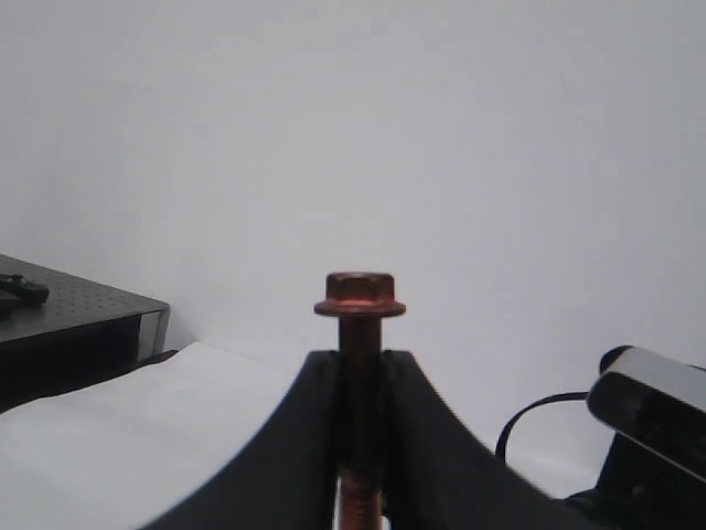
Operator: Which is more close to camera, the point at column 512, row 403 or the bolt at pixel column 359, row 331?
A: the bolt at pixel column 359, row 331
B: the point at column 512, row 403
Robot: A
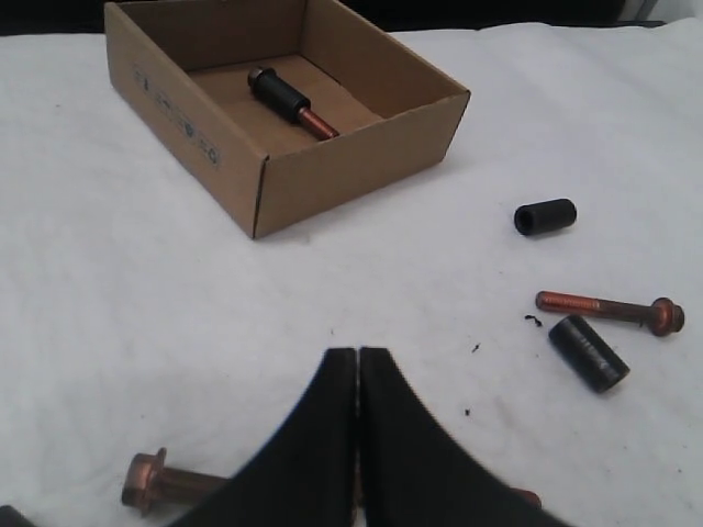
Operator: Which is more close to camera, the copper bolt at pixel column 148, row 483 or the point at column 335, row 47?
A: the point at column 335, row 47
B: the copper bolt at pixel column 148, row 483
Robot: B
